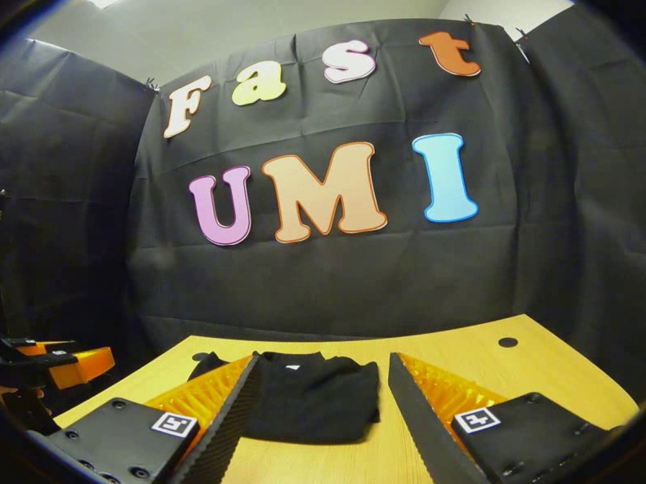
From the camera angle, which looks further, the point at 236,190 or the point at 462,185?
the point at 236,190

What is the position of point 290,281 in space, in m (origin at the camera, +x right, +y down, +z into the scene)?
(-0.103, 0.143, 0.845)

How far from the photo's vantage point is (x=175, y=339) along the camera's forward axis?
3.217 ft

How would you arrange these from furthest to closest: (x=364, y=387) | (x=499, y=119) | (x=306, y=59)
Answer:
(x=306, y=59)
(x=499, y=119)
(x=364, y=387)

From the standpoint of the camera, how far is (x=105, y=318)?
0.750m

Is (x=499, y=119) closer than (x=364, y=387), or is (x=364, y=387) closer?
(x=364, y=387)

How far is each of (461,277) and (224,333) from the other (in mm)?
856

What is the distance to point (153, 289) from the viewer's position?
0.952 metres

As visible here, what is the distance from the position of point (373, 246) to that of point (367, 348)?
0.326m

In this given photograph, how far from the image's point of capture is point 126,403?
57 mm

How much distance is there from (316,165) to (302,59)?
51.0 cm

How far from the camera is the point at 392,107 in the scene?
2.364 feet

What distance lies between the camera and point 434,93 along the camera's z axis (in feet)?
2.202

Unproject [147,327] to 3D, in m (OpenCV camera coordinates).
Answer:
(-0.822, 0.439, 0.999)

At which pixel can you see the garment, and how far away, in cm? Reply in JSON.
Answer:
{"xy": [314, 402], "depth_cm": 40.8}

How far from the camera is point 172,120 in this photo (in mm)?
925

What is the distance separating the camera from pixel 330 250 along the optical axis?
2.645ft

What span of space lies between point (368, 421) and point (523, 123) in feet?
3.178
